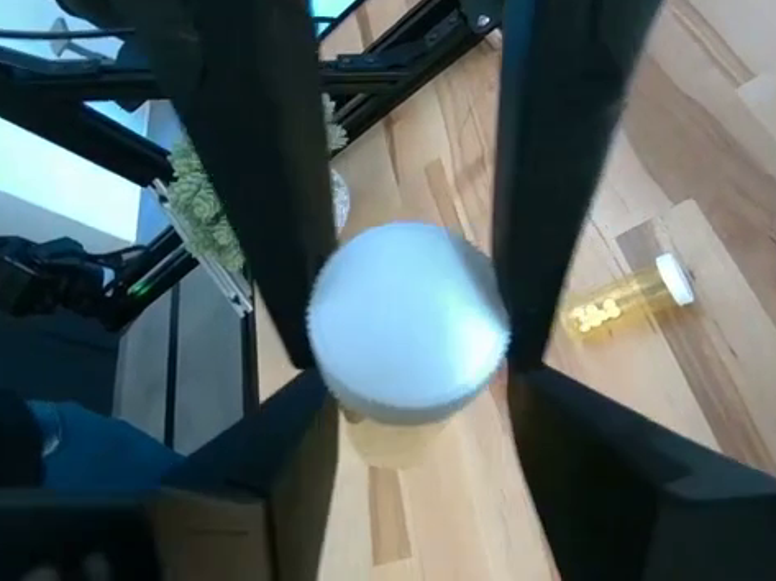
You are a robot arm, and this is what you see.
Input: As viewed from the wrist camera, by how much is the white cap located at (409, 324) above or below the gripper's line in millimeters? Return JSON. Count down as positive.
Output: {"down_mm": -23}
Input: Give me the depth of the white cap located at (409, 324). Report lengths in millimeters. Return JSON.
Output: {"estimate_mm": 78}
